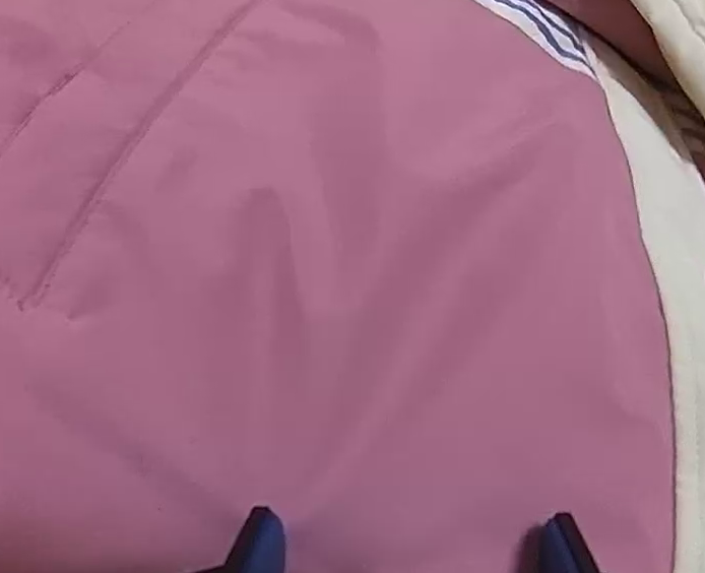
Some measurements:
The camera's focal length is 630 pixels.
**Tell me how far it is between point (x=237, y=467) and the large pink jacket at (x=228, y=292). Give it in centimeters. A rough figure will do. Return JSON.**
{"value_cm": 4}

**Tell me how far it is between point (x=522, y=358) and point (x=683, y=233). Give it in centimeters. A rough figure will do. Return JSON.**
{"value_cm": 9}

**Tell me how far it is between point (x=602, y=439) and point (x=311, y=493). Give it in centimeters. A rough figure will do. Return JSON.**
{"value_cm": 7}

**Tell me how far it is between point (x=234, y=149) and point (x=100, y=353). Give it in centimeters. A rough figure will do. Return JSON.**
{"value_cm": 6}

**Camera-wise, point (x=100, y=353) or point (x=234, y=149), which is closer? Return JSON.**
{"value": "point (x=100, y=353)"}

**How much further away from here is point (x=522, y=358) than point (x=237, y=467)? Give it in centimeters. A rough figure will do. Return JSON.**
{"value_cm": 2}

